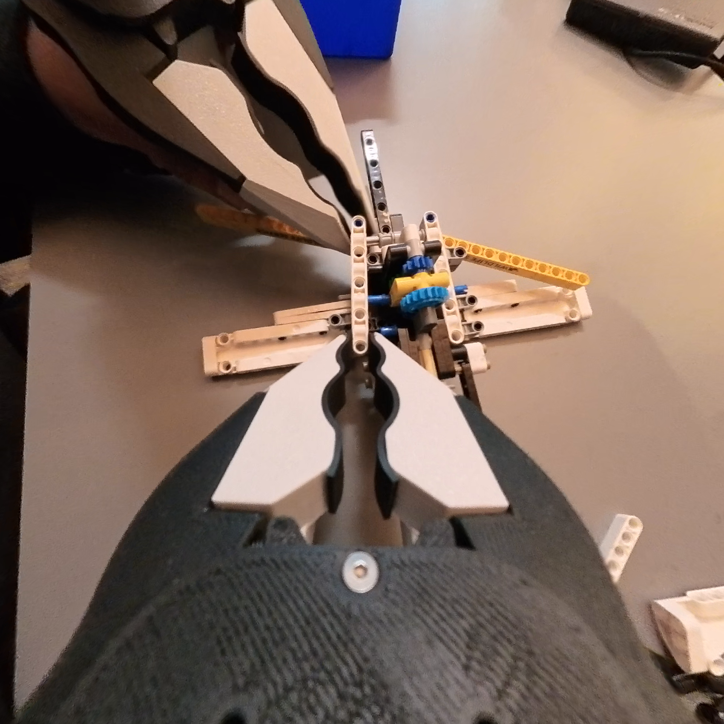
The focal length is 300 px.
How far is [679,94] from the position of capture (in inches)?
10.63

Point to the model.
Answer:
(411, 290)

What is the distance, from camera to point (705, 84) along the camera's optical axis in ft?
0.902

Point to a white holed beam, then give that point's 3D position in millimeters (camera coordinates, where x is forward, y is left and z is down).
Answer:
[359, 290], at (148, 1, -35)

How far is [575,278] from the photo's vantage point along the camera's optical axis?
6.95 inches

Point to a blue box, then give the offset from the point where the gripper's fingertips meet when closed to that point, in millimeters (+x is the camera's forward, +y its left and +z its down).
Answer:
(352,27), offset (98, 8, -261)

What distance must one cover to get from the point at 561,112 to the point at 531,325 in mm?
213

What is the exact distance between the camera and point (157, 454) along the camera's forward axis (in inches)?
6.41

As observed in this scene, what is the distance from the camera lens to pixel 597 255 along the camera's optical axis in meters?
0.213

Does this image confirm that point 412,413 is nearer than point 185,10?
Yes

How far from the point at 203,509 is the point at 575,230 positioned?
27.4 cm

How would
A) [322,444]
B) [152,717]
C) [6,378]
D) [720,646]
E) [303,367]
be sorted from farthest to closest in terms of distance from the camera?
[6,378] > [720,646] > [303,367] > [322,444] > [152,717]

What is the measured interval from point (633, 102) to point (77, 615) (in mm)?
517

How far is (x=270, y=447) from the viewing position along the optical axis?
0.250ft

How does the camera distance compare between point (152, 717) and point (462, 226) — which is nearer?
point (152, 717)

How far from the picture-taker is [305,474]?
7.0 centimetres

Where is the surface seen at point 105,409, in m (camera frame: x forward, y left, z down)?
(0.169, 0.143, 0.026)

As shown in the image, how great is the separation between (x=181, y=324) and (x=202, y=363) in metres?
0.031

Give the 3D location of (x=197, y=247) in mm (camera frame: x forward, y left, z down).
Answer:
(205, 111, -77)

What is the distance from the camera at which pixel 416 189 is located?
227 mm
